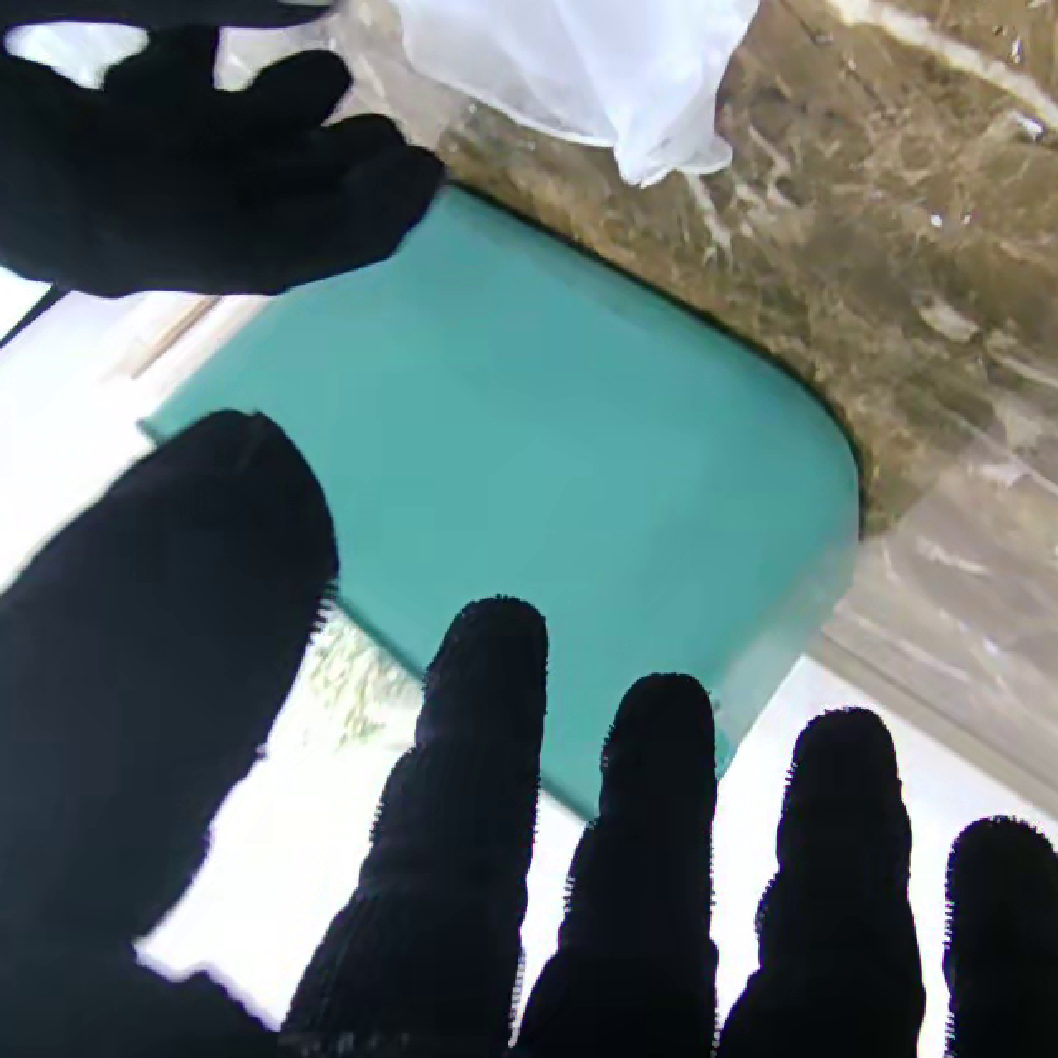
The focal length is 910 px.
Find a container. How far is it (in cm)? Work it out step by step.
Position in the image: (542, 480)
Opposite edges: (384, 653), (680, 305)
Apparent size = √((680 - 384)² + (653 - 305)²) = 457 px
Real size ≈ 14.5 cm
Distance = focal length · real size / apparent size = 910 · 14.5 / 457 = 28.9 cm
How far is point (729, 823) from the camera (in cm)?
59.8
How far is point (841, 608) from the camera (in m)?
0.453
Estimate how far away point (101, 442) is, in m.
0.897
